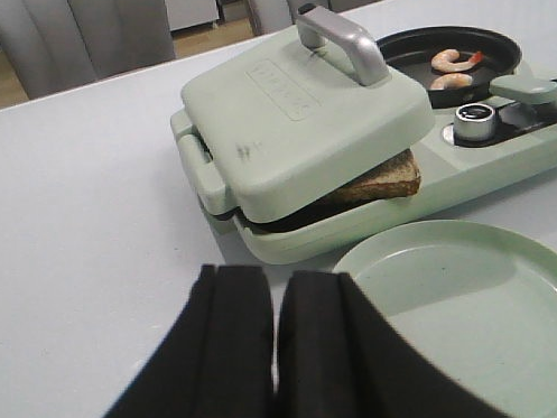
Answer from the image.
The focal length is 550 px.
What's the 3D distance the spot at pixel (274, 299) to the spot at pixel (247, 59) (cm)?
~25.5 centimetres

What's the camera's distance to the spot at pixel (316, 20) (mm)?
It's 471 millimetres away.

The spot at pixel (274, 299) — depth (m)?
The depth is 0.440 metres.

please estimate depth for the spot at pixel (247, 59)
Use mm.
Its depth is about 556 millimetres.

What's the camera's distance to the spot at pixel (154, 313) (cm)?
The spot at pixel (154, 313) sits about 44.9 centimetres away.

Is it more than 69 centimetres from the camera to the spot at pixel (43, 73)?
yes

